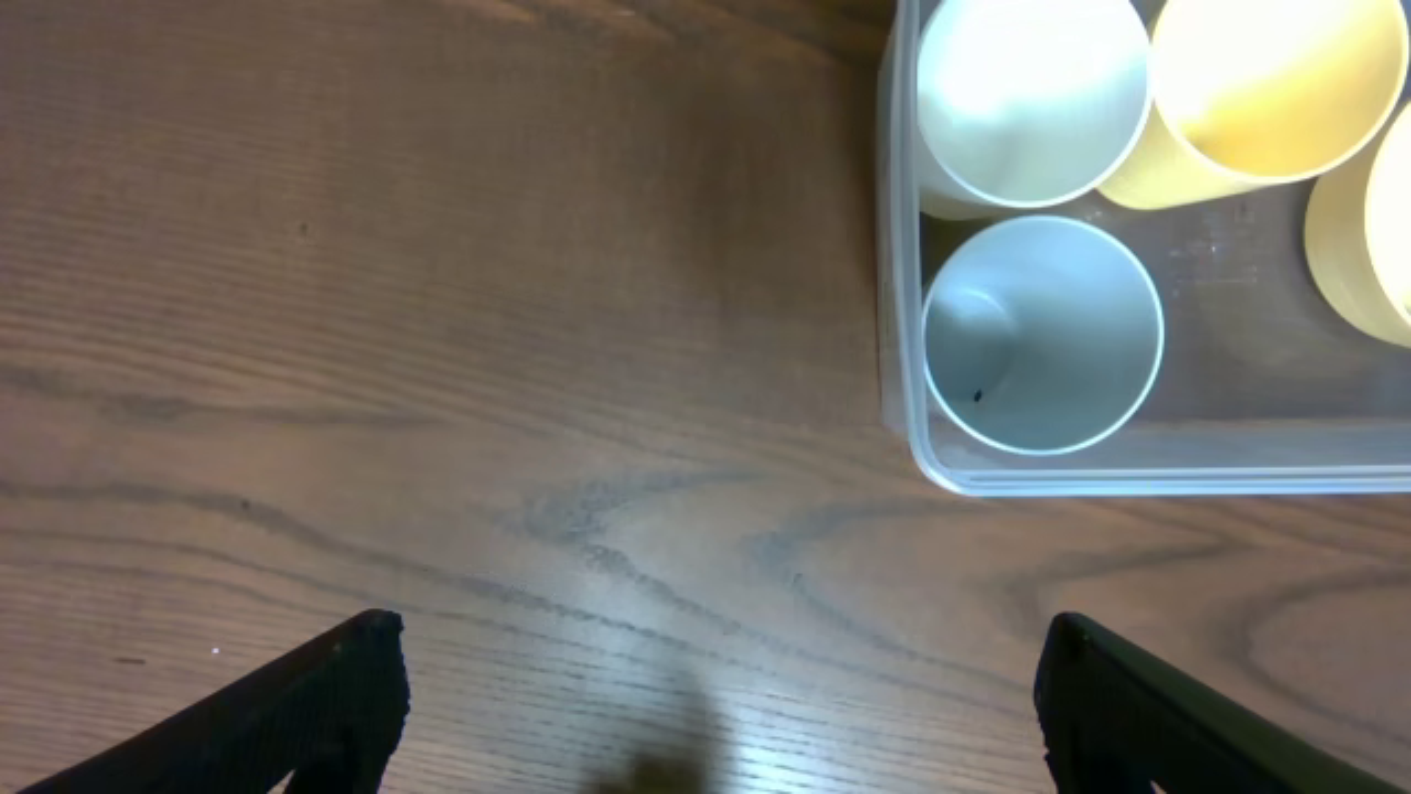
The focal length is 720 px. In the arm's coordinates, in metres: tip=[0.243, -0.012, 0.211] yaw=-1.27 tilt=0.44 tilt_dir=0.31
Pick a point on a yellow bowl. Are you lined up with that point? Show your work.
Yellow bowl: pixel (1359, 219)
Going straight down, the gripper lands at: (710, 467)
Error right in the image ≈ 0.242 m
Error up in the image ≈ 0.101 m
Image right, in the arm's axes = (cos(yaw), sin(yaw)) = (cos(-1.27), sin(-1.27)) = (0.296, -0.955)
Image up, in the arm's axes = (-sin(yaw), cos(yaw)) = (0.955, 0.296)
Move = error right × image right + error up × image up = 0.242 × (0.296, -0.955) + 0.101 × (0.955, 0.296) = (0.168, -0.201) m
Target = tip + move = (0.243, -0.012) + (0.168, -0.201) = (0.411, -0.213) m
Distance to move = √(0.168² + (-0.201)²) = 0.262 m
Lined up (within 0.02 m)? 0.262 ≥ 0.02, so no
